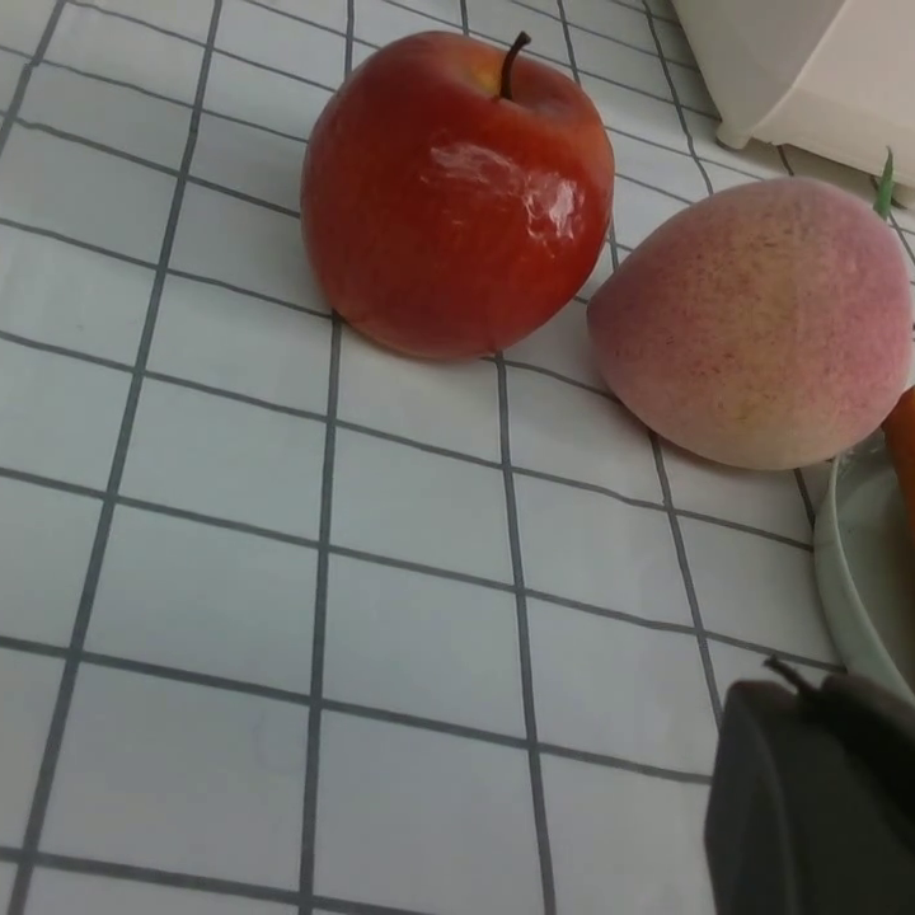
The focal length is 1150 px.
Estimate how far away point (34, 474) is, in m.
0.23
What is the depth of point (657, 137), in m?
0.43
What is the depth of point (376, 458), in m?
0.27
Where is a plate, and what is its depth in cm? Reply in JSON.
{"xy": [866, 561], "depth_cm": 29.5}
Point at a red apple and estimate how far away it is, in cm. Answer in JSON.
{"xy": [459, 160], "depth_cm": 24.5}
